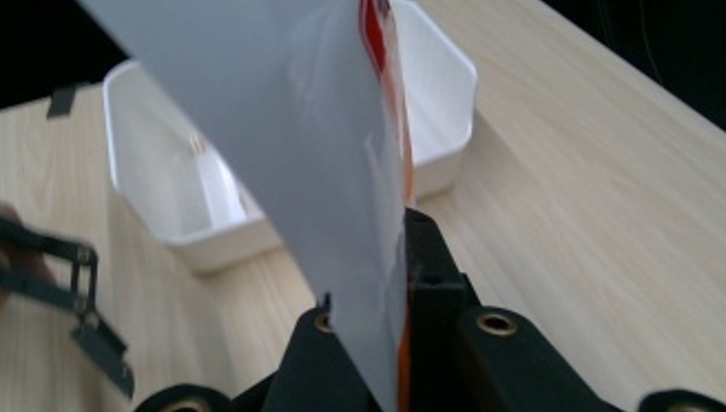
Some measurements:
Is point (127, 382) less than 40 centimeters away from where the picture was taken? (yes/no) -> Yes.
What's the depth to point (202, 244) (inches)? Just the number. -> 11.6
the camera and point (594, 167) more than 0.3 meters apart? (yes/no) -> Yes.
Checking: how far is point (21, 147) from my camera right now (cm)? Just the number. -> 42.3
